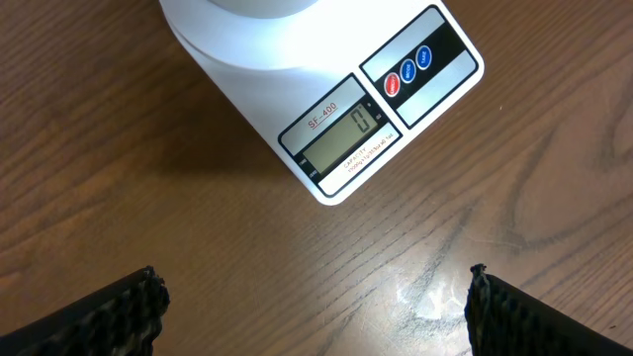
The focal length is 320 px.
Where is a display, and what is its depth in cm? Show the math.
Pixel: (354, 127)
Edge pixels: (311, 162), (369, 114)
Span in the image = sqrt((369 - 311)^2 + (162 - 114)^2) = 75 px
True span: about 5.1 cm
Depth = focal length * true span / span in the image = 320 * 5.1 / 75 = 21.8 cm
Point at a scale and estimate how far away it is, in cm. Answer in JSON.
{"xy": [341, 72], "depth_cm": 21.3}
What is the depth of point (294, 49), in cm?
20.0
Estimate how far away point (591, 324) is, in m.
0.24
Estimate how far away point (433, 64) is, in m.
0.22
